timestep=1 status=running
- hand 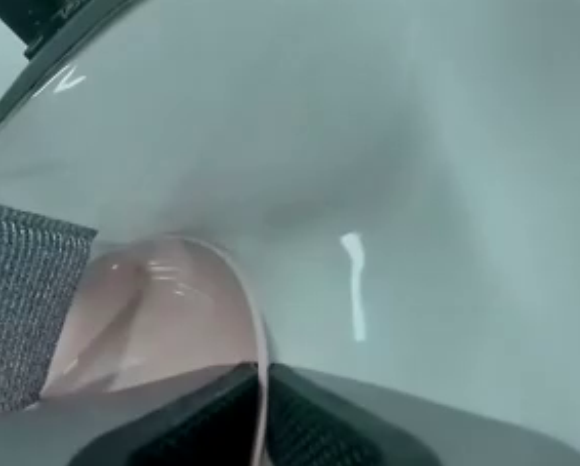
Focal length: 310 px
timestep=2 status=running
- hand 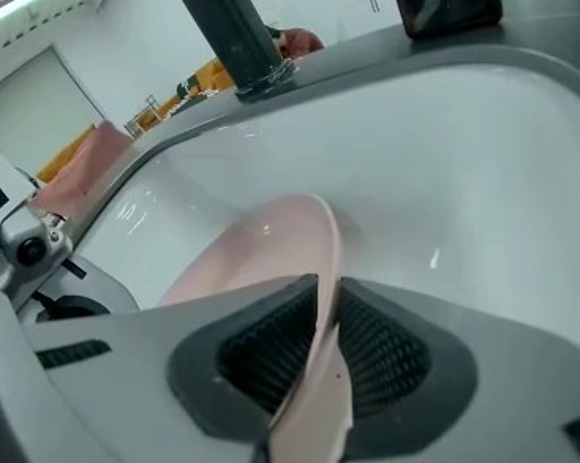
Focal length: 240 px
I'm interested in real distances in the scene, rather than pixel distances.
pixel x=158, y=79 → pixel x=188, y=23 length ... 130 cm
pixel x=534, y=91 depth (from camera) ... 6 cm
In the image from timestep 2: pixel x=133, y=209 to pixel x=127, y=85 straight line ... 471 cm
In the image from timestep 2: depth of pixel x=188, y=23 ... 235 cm
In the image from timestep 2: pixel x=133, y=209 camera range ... 31 cm
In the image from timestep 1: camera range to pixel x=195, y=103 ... 12 cm
